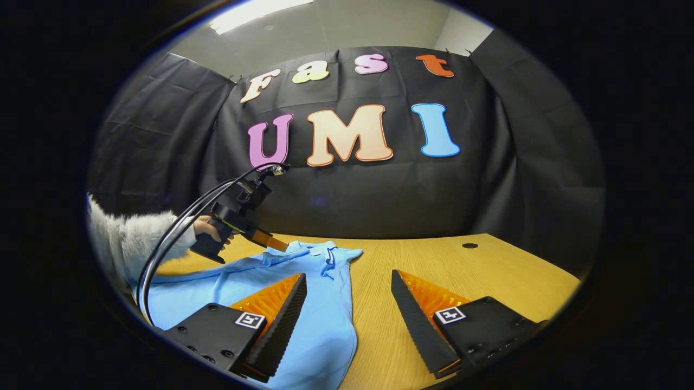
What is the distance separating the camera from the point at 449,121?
567 millimetres

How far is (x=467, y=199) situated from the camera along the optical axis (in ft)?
1.861

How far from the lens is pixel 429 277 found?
0.996 ft

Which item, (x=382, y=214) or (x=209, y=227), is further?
(x=382, y=214)

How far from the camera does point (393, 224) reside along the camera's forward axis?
65.7 centimetres

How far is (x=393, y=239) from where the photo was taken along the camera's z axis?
0.630 meters

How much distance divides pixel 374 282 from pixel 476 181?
0.594 meters

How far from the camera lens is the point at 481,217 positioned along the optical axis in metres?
0.562

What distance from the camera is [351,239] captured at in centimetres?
67.3

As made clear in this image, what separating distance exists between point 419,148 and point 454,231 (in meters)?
0.406

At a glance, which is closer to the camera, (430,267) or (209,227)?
(209,227)

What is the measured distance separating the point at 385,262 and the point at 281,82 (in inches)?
45.10

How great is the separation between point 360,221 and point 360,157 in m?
0.295

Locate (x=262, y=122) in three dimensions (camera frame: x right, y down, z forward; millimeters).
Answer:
(-458, -473, 754)

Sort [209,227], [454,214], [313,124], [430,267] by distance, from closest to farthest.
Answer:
[209,227]
[430,267]
[454,214]
[313,124]

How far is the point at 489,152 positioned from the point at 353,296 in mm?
805

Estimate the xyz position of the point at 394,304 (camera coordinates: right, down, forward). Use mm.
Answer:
(79, 198, 232)

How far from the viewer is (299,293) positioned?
0.110 meters

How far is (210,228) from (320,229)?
1.770 feet

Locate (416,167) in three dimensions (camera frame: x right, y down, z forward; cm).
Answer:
(26.8, -14.5, 61.8)

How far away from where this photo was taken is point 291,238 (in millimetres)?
720

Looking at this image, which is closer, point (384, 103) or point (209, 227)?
point (209, 227)

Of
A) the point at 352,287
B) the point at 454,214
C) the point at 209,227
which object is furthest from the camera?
the point at 454,214
